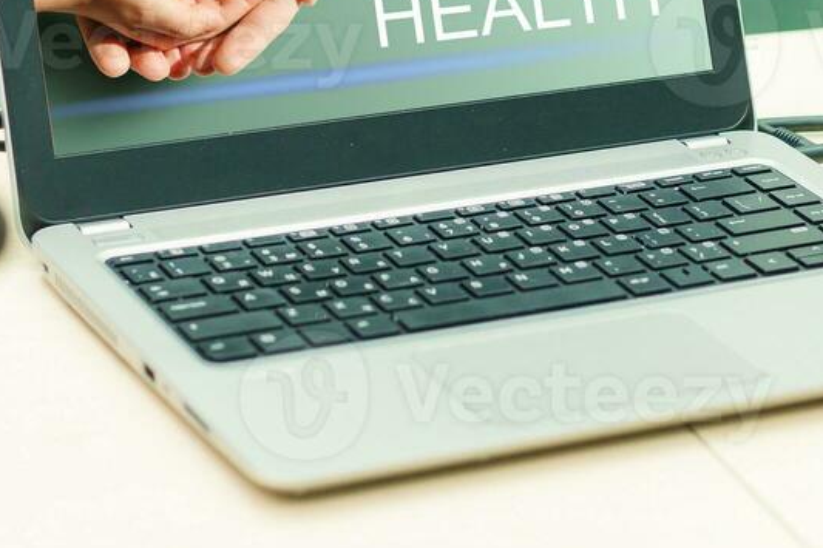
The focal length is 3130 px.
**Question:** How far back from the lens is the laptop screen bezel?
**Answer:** Roughly 1.26 metres

